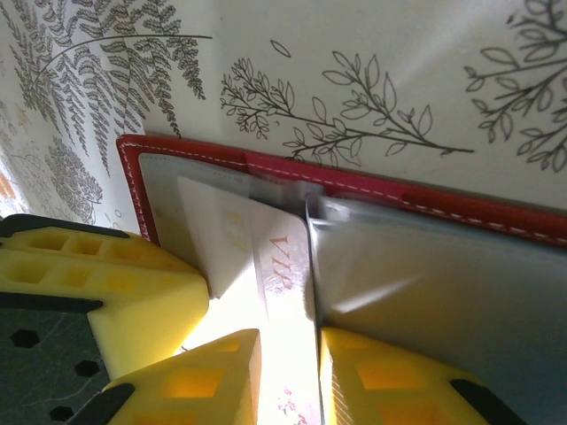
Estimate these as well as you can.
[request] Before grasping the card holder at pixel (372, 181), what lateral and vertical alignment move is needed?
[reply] You'd go 1.6 centimeters right and 4.8 centimeters up.
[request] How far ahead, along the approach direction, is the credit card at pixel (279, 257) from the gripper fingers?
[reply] About 0.7 centimeters.
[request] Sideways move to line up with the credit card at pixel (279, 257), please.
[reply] My estimate is 0.3 centimeters left.
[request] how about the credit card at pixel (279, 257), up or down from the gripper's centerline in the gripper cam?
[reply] Looks like up.
